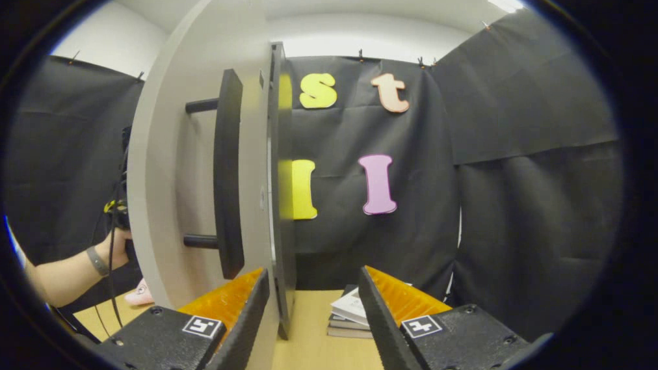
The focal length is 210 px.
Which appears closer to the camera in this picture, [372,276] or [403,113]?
[372,276]

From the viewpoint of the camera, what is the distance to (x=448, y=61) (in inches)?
30.48

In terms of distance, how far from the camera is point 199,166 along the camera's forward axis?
0.13 meters

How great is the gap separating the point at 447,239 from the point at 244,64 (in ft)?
3.41

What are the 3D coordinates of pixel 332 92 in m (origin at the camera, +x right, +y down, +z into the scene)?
(0.026, -0.528, 0.960)

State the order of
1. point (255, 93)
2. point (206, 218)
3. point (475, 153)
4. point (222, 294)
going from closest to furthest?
point (222, 294) → point (206, 218) → point (255, 93) → point (475, 153)

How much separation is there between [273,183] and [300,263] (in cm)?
56.3

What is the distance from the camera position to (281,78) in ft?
1.60

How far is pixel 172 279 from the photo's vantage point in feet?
0.26

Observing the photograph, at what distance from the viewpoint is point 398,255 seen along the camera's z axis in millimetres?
867

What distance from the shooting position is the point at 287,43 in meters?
1.01

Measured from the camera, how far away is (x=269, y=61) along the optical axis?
0.43 m

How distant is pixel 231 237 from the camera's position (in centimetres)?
10.6

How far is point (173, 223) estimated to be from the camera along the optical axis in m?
0.09

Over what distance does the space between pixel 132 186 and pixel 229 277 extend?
0.08 metres

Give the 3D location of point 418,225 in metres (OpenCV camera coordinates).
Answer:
(0.408, 0.203, 0.870)

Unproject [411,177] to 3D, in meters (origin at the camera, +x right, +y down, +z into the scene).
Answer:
(0.378, -0.038, 0.896)

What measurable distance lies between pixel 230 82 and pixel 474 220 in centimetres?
97.9

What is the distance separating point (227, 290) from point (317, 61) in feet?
4.08

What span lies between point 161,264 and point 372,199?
2.804 feet

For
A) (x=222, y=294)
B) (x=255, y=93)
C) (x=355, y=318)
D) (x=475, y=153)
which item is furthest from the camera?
(x=475, y=153)

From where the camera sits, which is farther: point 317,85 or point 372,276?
point 317,85
